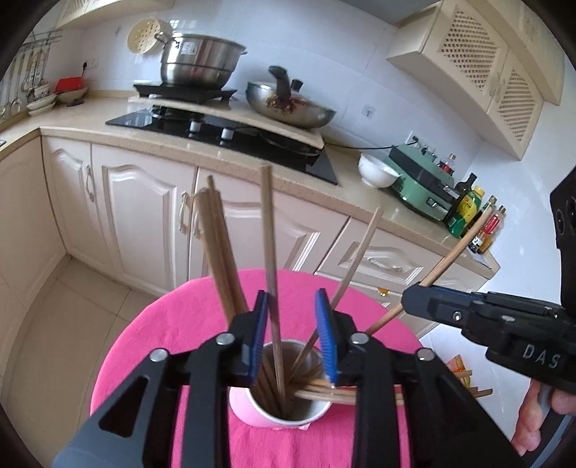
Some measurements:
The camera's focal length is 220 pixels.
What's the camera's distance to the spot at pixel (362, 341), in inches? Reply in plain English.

Seen from the camera, the spot at pixel (362, 341) lies at a depth of 3.0 in.

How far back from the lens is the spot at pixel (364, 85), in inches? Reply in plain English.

Along the camera's viewing axis, the spot at pixel (364, 85) is 31.0 in out.

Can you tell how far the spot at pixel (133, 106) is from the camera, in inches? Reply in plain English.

The distance from the camera to the spot at pixel (133, 106) comes out to 24.6 in.

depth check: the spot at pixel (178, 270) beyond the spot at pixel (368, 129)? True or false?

False.

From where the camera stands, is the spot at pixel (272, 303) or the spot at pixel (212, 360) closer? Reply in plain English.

Between the spot at pixel (272, 303) and the spot at pixel (212, 360), the one closer to the camera is the spot at pixel (212, 360).

